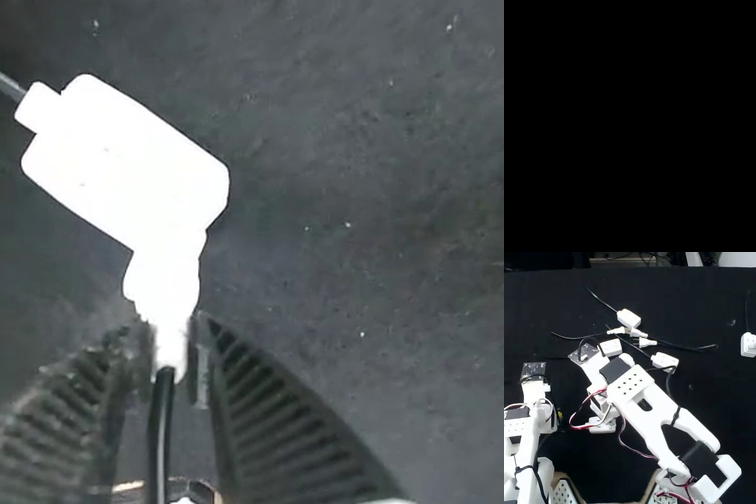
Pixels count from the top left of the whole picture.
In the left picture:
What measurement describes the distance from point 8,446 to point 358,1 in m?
0.12

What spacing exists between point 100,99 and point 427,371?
13.5cm

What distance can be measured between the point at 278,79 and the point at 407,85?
0.107 feet

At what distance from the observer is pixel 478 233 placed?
178 mm

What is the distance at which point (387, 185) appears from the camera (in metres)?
0.17

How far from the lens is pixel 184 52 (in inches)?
5.98

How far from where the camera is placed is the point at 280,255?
182 mm

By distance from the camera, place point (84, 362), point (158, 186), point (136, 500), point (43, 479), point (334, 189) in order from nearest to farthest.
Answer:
1. point (43, 479)
2. point (84, 362)
3. point (158, 186)
4. point (334, 189)
5. point (136, 500)

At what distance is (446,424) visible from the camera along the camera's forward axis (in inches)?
8.49

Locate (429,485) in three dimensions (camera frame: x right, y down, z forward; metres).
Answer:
(0.065, 0.086, 0.231)

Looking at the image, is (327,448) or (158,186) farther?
(158,186)

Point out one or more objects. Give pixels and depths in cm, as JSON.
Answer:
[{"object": "white outlet socket", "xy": [124, 181], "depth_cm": 14.4}, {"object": "white plug", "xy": [164, 290], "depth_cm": 13.8}]

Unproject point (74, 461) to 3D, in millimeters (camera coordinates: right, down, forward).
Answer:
(-26, 31, 87)

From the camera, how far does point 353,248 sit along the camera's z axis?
0.18m

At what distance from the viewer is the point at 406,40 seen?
151 millimetres

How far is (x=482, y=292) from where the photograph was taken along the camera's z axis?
0.19 meters

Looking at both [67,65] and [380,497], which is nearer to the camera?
[380,497]

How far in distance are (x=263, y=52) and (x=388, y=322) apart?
92 mm
